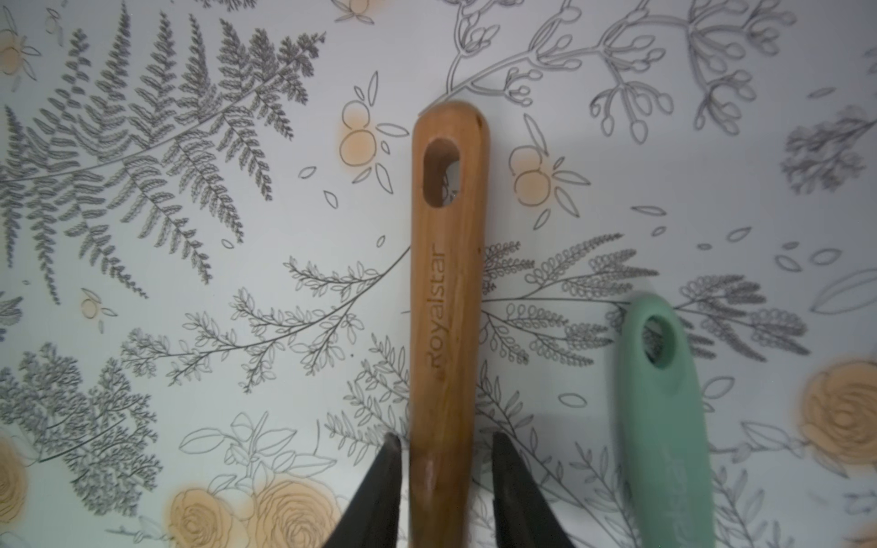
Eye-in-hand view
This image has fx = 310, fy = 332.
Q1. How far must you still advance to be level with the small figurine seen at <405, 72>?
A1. not in view

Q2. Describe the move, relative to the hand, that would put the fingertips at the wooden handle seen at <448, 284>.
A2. 0.1 cm right, then 5.0 cm up, then 0.9 cm forward

